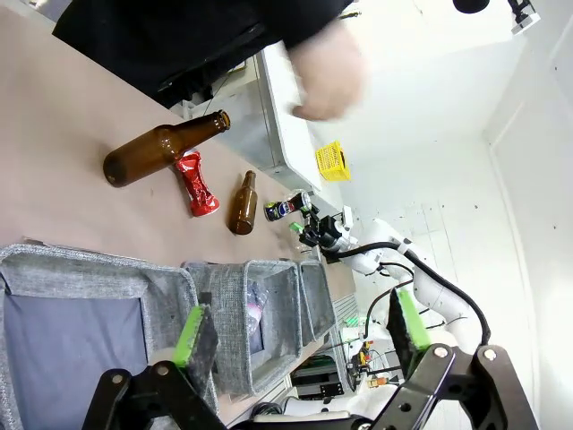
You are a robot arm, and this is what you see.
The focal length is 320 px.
In this picture, how far from the camera is the red can at (x=195, y=184)?
Answer:
Its depth is about 56 cm.
From the camera, how far is the spot at pixel (x=549, y=205)?
Answer:
Roughly 223 cm.
How far is the red can at (x=195, y=184) from the spot at pixel (x=381, y=66)?
Answer:
I'd say 190 cm.
Depth estimate for the spot at pixel (x=472, y=251), please.
Answer:
Around 326 cm.
Tell me how far into the scene the spot at pixel (x=278, y=344) sits, measured from the camera.
Answer:
Approximately 72 cm.
Where along the depth axis is the spot at pixel (x=381, y=66), counting from the camera?
Answer:
The camera is 198 cm from the spot at pixel (x=381, y=66).
